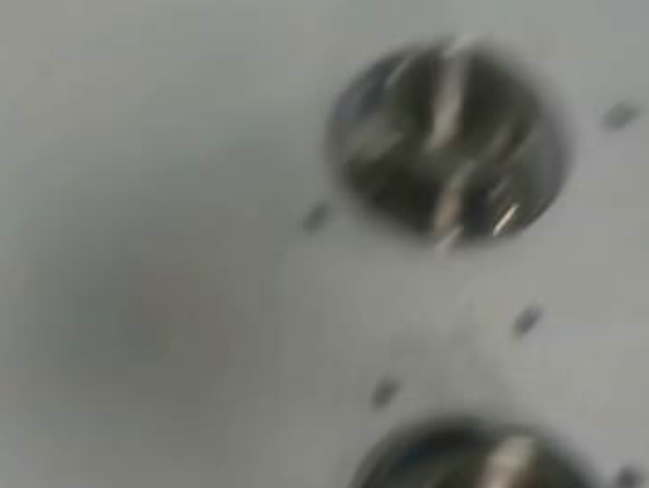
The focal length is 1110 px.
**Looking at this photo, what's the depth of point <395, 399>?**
Around 42.5 centimeters.

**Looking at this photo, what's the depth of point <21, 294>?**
Around 43.6 centimeters.

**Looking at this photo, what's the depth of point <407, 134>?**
Around 47.0 centimeters.

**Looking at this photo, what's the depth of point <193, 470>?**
Around 41.0 centimeters.

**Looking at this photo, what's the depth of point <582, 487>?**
Around 37.0 centimeters.

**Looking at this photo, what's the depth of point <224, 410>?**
Around 42.0 centimeters.

